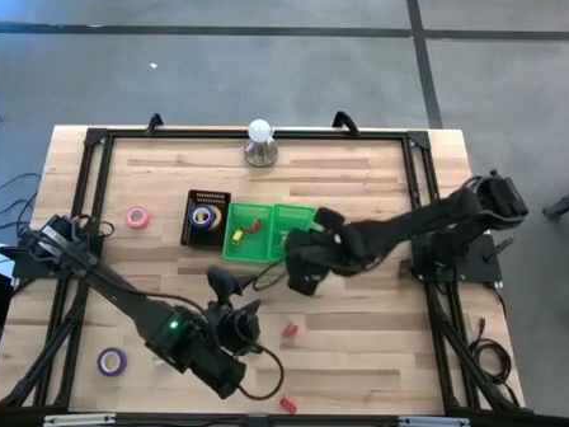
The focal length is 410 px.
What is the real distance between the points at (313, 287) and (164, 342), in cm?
36.6
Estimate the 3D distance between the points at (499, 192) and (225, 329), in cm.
51.5
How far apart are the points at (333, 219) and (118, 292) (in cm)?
46.5
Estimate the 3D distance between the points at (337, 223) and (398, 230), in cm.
19.8
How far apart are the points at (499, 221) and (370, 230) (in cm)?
20.3
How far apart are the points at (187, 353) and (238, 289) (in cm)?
14.8
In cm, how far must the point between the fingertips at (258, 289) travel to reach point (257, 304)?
3.0
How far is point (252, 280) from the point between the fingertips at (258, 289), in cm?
4.1
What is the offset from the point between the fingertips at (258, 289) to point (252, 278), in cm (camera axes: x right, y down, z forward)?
-1.3, -2.6, -3.1
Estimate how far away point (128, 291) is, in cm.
61.8
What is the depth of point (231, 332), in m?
0.684
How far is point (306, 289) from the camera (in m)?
0.850
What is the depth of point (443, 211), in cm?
65.9
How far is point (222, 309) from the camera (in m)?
0.713
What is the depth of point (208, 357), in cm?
61.5
